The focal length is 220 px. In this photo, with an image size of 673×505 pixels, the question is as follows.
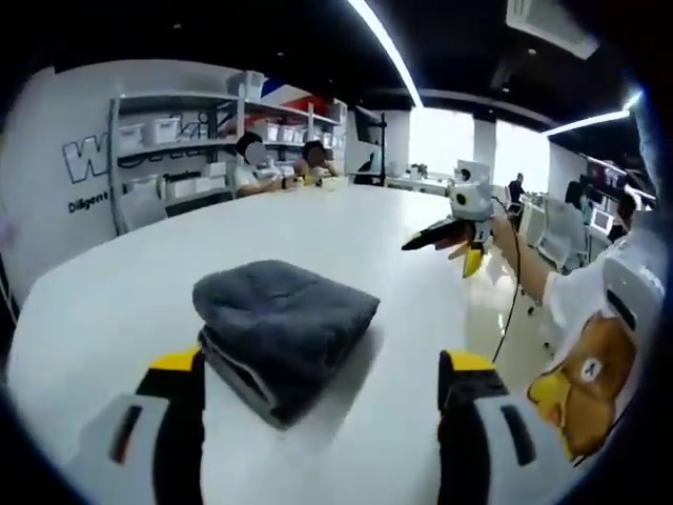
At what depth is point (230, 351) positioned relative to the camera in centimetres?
18.9

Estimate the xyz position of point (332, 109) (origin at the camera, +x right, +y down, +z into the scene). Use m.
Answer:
(0.049, -3.394, 4.489)

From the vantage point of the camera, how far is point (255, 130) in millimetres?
2798

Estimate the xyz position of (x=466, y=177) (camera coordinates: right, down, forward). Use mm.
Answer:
(3191, -1764, 4270)

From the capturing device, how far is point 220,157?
8.456 ft

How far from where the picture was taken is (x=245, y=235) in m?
0.641

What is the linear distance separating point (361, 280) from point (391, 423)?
0.916 ft

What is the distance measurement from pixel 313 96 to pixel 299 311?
542.1cm

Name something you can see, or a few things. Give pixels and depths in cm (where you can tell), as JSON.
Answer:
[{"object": "dark grey plush towel", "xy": [282, 335], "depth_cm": 18.5}, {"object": "white round-edged table", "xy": [126, 284]}]

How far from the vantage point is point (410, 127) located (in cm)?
486.2

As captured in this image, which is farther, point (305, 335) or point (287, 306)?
point (287, 306)

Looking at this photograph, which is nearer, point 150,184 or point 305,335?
point 305,335

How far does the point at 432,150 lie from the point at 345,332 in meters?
5.909

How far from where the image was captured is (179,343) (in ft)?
0.777

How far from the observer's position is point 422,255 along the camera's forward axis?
530 millimetres

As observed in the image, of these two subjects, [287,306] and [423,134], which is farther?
[423,134]

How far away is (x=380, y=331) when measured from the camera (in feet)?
0.948

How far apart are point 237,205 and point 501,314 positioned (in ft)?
3.766
